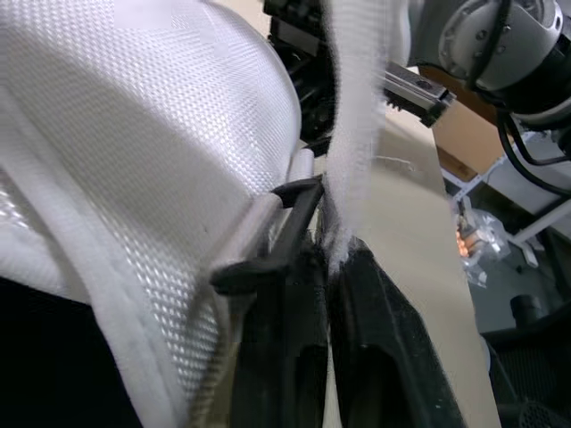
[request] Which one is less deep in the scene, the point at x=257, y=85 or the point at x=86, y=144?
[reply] point at x=86, y=144
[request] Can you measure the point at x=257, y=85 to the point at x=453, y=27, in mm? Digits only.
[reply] 140
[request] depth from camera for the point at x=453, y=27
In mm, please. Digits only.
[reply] 188
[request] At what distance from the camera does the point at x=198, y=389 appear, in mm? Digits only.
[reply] 68
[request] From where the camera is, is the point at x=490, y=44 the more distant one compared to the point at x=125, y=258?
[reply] yes
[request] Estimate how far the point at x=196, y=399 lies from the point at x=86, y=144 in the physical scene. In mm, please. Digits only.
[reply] 52
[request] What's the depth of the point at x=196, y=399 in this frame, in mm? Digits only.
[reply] 67
